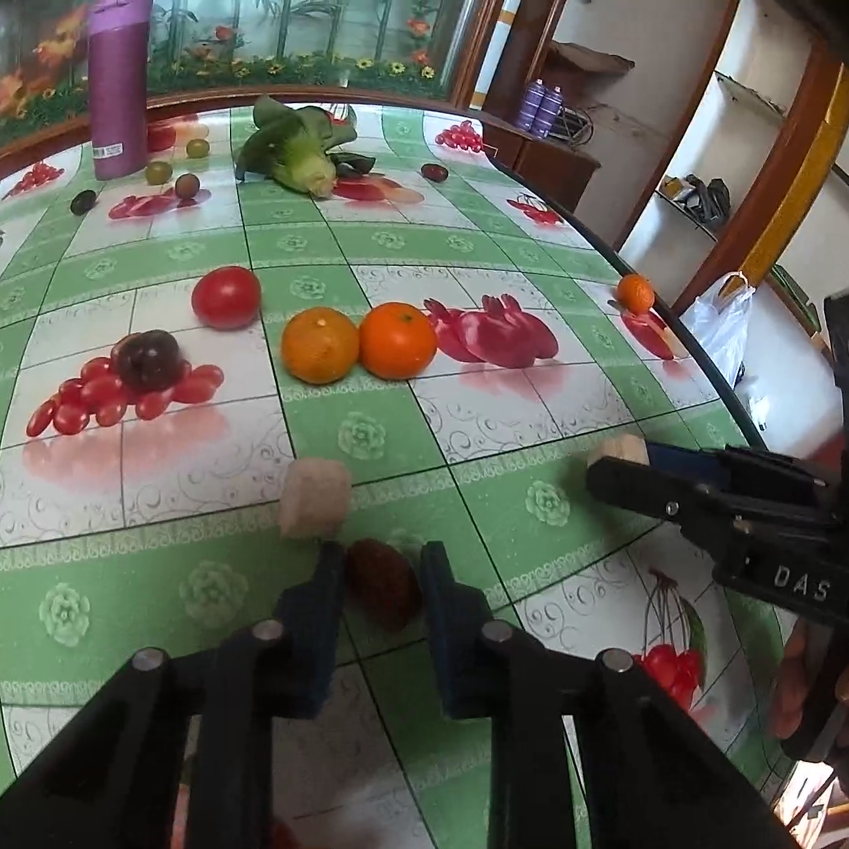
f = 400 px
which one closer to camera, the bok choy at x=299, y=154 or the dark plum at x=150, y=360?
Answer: Closer: the dark plum
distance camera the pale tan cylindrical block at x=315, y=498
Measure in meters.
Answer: It's 0.121 meters away.
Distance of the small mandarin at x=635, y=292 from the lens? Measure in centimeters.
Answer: 27.0 centimeters, roughly.
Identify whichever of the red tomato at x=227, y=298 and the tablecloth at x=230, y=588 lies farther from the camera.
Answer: That would be the red tomato.
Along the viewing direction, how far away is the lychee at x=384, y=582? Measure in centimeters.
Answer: 11.0 centimeters, roughly.
